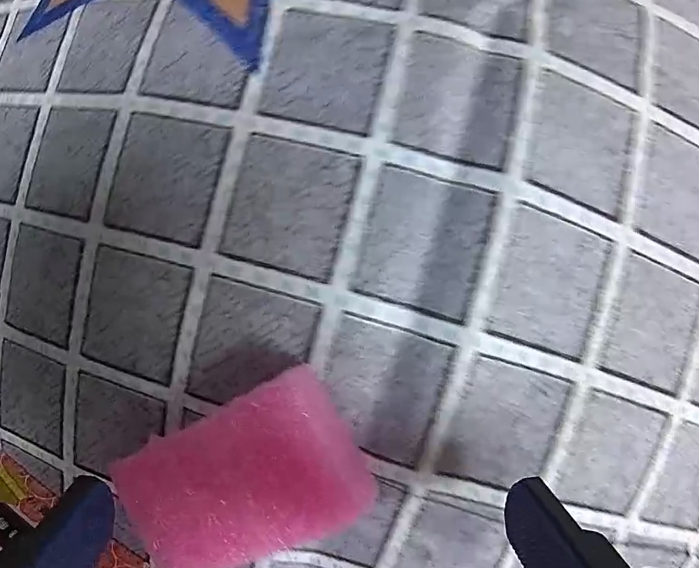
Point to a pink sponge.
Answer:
(245, 482)

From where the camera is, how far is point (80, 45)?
91mm

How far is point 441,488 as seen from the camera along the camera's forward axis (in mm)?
90

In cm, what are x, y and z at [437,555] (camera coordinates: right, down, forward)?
(2.0, 5.8, 9.0)

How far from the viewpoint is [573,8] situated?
8.2cm

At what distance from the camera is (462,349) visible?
0.088m

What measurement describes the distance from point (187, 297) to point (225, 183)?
0.024m

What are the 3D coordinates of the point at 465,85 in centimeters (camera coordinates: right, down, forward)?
(2.3, -3.9, 8.5)

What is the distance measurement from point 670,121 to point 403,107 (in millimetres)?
59

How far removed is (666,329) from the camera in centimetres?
8.3

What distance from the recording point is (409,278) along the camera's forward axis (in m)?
0.088

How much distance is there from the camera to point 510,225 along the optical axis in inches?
3.38

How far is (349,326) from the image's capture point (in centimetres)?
8.9

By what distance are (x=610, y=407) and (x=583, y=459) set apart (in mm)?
12

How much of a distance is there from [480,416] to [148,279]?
7.3 cm

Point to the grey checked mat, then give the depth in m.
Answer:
(381, 202), 0.088 m
